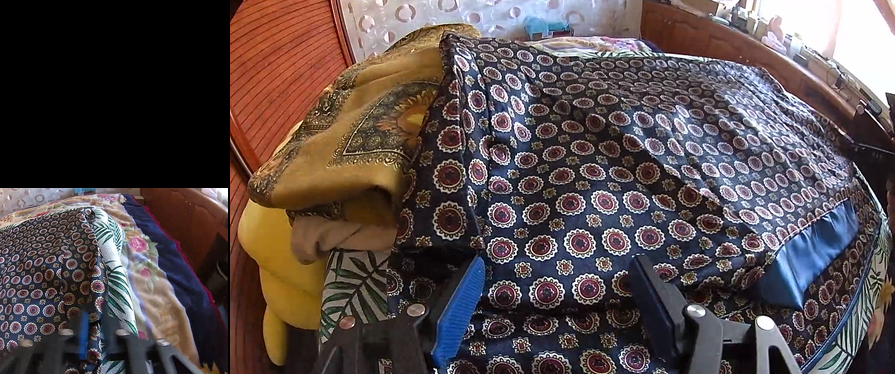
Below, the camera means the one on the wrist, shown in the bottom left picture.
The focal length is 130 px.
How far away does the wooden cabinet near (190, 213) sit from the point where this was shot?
Depth: 976 mm.

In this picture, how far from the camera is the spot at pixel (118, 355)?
Roughly 66 mm.

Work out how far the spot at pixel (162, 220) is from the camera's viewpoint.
It's roughly 1451 mm from the lens.

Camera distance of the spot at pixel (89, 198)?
Its depth is about 1109 mm.

